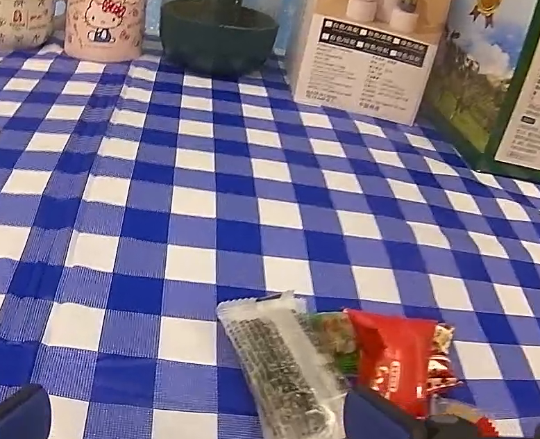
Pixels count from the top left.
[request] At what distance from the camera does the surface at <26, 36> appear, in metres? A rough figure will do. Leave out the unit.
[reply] 0.50
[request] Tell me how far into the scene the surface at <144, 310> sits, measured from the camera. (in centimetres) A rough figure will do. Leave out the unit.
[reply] 25
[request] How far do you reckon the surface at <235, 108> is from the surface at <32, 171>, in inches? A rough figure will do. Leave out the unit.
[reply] 8
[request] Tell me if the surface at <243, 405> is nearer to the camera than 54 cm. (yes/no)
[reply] yes
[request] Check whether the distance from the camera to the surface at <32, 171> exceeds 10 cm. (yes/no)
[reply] yes
